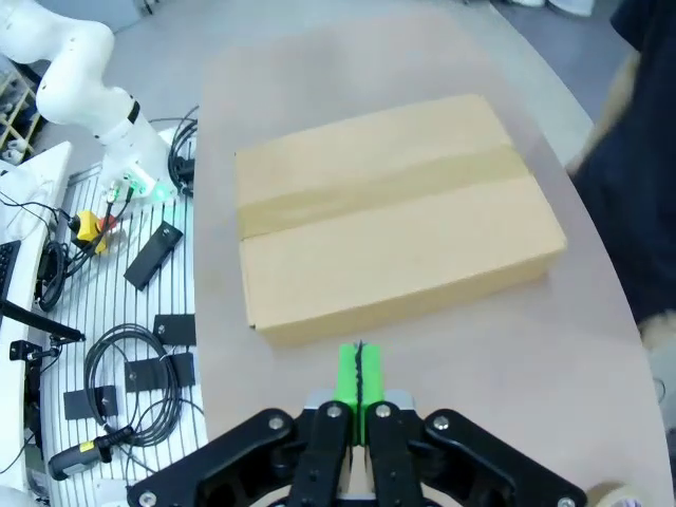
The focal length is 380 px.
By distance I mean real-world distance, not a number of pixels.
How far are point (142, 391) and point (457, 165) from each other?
636 mm

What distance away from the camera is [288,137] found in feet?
1.568

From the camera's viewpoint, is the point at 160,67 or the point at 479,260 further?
the point at 160,67

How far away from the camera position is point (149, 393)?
0.602 m

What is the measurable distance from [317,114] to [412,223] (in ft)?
1.106

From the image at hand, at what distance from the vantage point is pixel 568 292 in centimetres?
44.0

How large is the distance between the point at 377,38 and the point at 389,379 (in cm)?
68.3

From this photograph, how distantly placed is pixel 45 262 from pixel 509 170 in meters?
0.959

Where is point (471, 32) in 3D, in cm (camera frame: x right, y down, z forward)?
(85.5, -148.3, 200.3)

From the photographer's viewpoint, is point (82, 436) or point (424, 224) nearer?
point (424, 224)

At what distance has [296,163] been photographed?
0.454 m

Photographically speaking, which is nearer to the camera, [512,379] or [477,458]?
[477,458]

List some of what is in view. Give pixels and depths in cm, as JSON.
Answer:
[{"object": "box", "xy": [390, 202], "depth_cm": 41.3}]

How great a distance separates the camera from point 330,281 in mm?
385

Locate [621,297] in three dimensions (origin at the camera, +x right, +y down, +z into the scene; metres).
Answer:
(0.396, 0.048, 0.422)

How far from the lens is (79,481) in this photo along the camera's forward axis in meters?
0.543

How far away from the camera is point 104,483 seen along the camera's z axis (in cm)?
53.0

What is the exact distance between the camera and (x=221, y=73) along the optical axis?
2.415 feet
